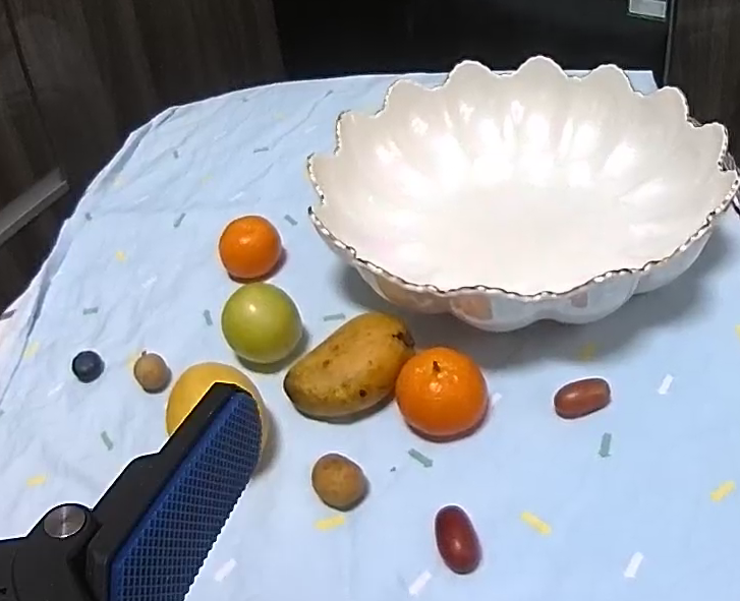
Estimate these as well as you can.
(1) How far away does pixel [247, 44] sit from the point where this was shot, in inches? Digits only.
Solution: 36.2
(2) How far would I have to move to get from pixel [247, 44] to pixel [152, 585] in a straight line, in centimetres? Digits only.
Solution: 95.9
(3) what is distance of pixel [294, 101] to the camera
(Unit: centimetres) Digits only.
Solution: 63.6
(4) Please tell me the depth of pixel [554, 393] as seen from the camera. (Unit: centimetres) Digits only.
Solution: 33.1
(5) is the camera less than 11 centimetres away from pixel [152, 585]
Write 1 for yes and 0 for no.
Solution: 1
